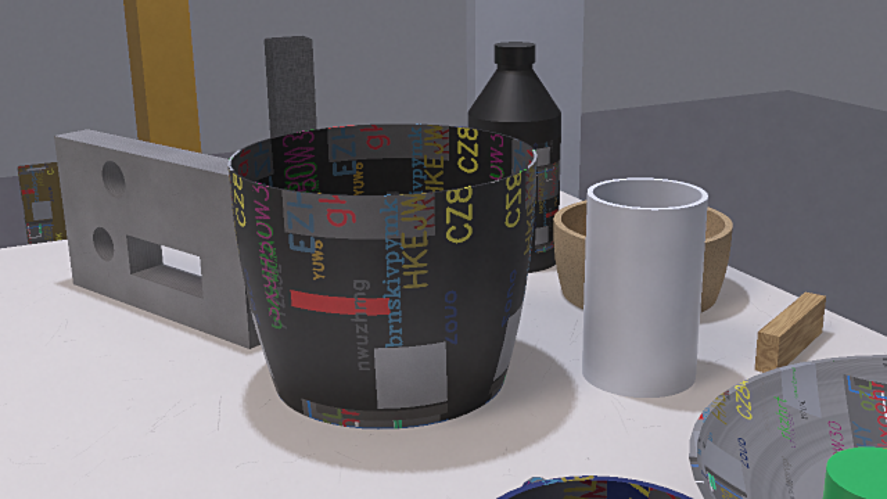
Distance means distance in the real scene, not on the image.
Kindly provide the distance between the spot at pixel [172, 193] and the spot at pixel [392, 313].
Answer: About 21.9 cm.
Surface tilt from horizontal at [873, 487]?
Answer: About 0°.
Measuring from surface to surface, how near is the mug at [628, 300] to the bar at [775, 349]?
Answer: About 3.6 cm.
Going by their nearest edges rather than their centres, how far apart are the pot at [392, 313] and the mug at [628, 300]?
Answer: About 2.9 cm.
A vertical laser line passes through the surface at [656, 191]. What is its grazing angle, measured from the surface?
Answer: About 0°.
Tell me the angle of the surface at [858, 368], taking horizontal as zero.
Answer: About 43°.
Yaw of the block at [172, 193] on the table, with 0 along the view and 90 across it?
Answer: About 51°.
